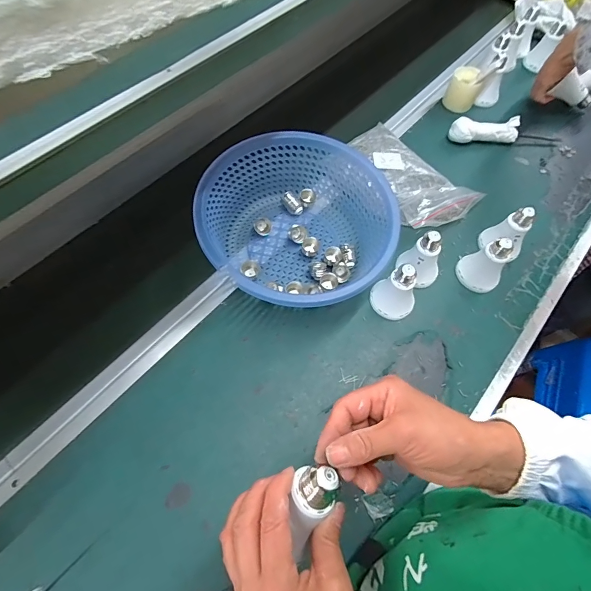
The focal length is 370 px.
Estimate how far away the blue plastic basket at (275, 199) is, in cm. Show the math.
Edges: (193, 219), (400, 219)
Real size ≈ 31.1 cm
Size in pixels = 400 - 193 = 207 px
Distance = focal length * real size / size in pixels = 370 * 31.1 / 207 = 55.6 cm
